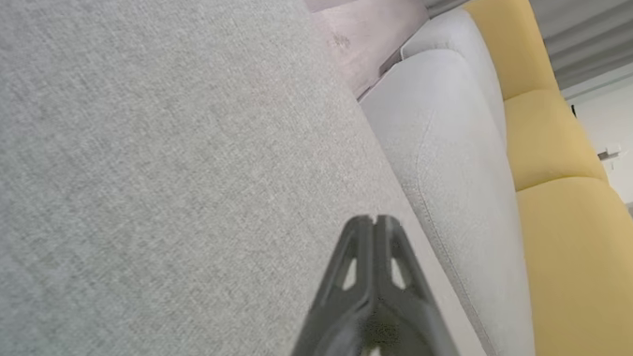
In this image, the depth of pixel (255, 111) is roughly 23.4 cm.
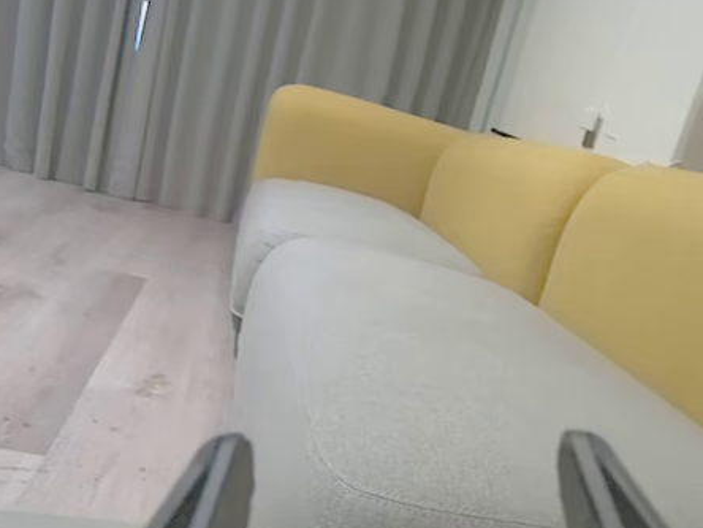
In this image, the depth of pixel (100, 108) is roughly 353.5 cm.
